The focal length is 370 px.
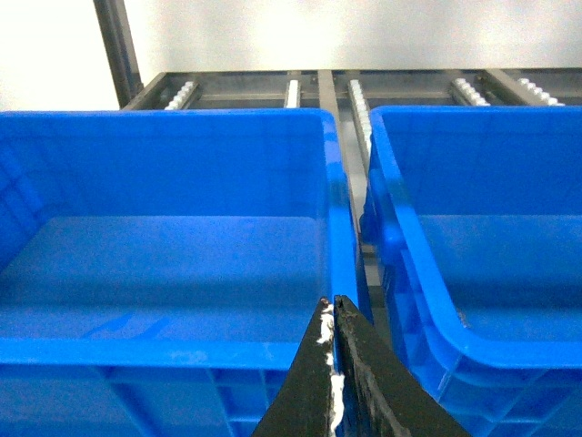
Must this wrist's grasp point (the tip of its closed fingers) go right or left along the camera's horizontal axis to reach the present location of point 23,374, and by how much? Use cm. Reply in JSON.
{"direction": "left", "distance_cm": 16.1}

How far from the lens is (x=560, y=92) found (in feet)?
3.373

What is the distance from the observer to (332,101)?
0.838m

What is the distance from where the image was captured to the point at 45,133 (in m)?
0.449

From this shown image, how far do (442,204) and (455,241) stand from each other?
0.057 m

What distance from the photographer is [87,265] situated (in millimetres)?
464

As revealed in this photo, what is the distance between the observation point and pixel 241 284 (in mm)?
439

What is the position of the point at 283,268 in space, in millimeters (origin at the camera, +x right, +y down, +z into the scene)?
(-20, 52, 454)

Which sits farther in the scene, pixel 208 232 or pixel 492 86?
pixel 492 86

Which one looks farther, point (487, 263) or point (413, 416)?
point (487, 263)

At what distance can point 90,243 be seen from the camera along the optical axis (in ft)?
1.615

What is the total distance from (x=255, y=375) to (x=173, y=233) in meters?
0.353

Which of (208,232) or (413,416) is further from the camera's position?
(208,232)

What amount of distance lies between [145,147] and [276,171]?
0.166 metres

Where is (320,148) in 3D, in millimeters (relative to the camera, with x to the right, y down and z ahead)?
(26, -93, 440)

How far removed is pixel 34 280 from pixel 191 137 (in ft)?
0.862

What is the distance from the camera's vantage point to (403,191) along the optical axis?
0.298 meters

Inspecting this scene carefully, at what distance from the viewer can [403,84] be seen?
1036 millimetres

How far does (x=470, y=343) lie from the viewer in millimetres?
186

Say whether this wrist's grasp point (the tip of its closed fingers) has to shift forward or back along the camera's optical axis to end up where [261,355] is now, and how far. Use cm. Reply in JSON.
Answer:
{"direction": "forward", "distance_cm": 8.2}

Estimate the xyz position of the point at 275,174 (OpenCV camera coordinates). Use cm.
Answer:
(-3.1, -6.7, 47.5)

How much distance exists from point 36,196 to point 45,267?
10.9 cm

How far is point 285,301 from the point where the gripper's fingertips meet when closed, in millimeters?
324

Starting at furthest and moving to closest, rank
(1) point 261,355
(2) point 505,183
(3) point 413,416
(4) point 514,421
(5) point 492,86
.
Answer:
(5) point 492,86, (2) point 505,183, (4) point 514,421, (1) point 261,355, (3) point 413,416

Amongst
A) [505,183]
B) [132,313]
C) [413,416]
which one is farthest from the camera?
[505,183]

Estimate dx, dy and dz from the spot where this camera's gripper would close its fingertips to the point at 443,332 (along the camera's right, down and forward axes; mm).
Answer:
(67, 33, 90)

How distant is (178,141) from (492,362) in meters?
0.402
